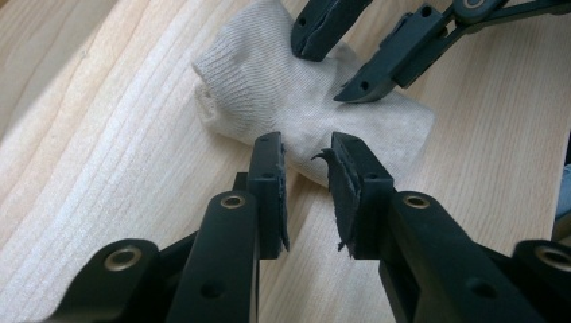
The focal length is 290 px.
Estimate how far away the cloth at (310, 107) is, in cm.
9.6
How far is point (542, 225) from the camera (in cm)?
13.9
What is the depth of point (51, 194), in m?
0.117
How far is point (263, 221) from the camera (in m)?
0.066
